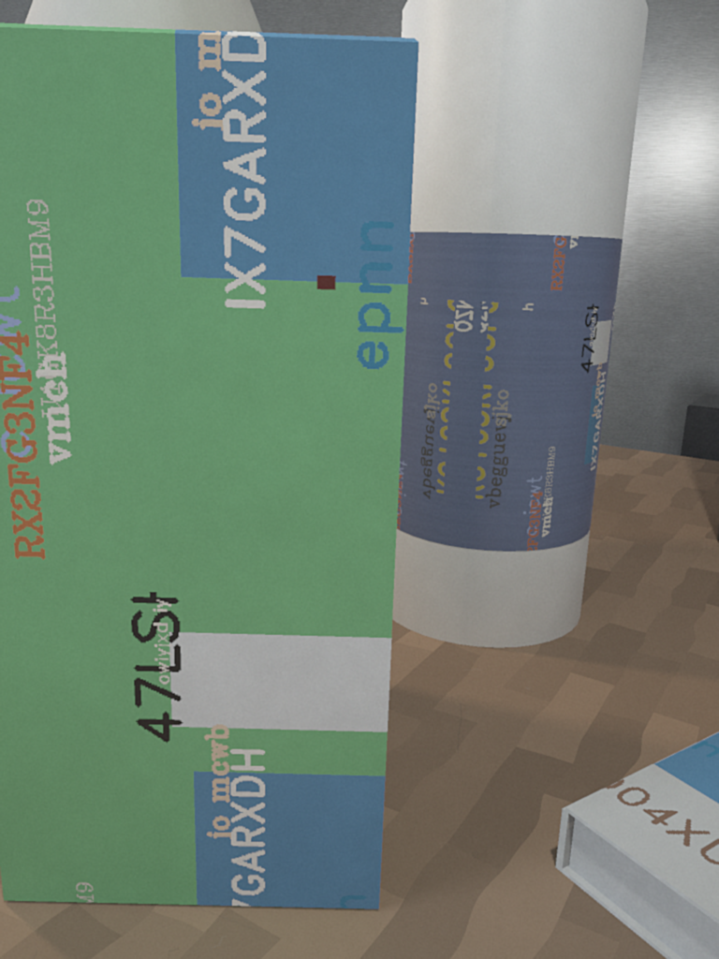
**Question:** How far is the box near (199, 460) from pixel (20, 598)?
**Answer:** 5 cm

**Question:** What is the distance between the camera and the box near (199, 460)?
**Answer:** 16 cm

**Question:** Pixel (347, 133) and pixel (713, 26): distance?
**Answer:** 254 cm

